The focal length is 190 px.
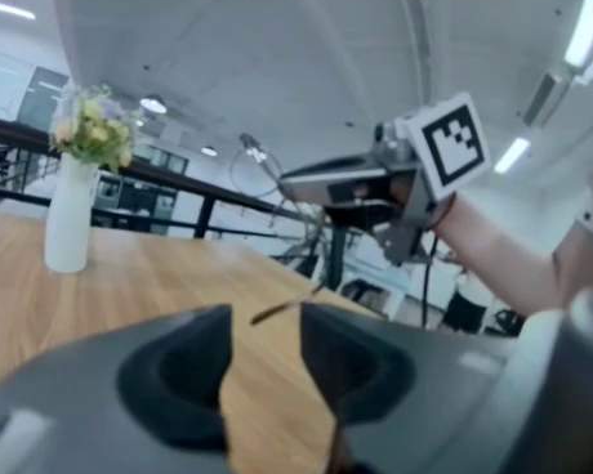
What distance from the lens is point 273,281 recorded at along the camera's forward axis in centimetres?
68.4

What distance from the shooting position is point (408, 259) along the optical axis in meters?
0.20

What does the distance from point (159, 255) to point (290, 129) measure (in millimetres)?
4993

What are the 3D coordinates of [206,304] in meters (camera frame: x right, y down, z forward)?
(-0.194, 0.157, 0.400)

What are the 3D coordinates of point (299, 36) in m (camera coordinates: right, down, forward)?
(0.176, -2.963, 2.017)

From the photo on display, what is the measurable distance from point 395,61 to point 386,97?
0.83 m

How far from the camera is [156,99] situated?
2.50 metres

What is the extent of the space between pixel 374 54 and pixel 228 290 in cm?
361.9

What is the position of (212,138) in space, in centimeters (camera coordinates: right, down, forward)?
(-267.4, -316.2, 532.6)

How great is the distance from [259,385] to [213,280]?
0.33 meters

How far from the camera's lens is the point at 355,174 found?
16.0 centimetres

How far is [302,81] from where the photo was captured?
2974 mm

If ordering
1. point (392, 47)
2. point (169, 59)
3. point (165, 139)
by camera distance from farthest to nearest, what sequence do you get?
point (165, 139)
point (169, 59)
point (392, 47)

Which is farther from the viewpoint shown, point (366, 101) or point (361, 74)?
point (366, 101)

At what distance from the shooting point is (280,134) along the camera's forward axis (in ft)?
15.99

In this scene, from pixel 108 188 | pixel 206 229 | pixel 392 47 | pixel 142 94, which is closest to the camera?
pixel 206 229

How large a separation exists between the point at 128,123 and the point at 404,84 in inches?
158.28

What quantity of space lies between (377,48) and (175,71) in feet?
12.69

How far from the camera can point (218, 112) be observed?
4166 millimetres

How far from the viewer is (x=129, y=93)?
3068 mm

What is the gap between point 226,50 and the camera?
2.29m

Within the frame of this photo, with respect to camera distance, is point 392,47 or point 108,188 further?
point 108,188
